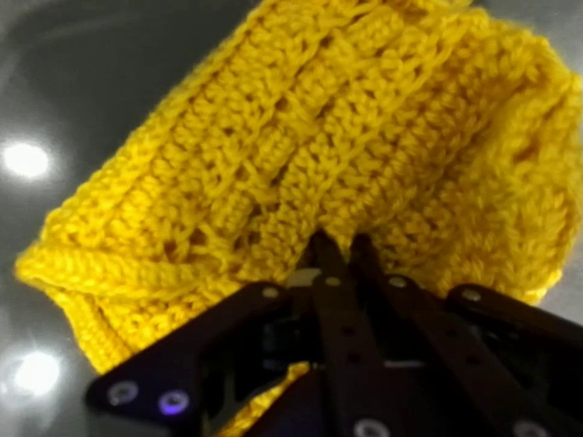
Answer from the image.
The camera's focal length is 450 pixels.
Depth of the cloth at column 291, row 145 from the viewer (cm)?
13.7 centimeters
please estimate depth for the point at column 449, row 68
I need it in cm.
13.8 centimeters
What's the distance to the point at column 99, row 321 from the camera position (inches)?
5.3 inches
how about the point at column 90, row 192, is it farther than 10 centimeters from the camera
Yes
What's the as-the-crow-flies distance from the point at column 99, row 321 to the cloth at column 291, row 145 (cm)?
8.1 centimeters
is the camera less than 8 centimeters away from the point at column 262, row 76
No
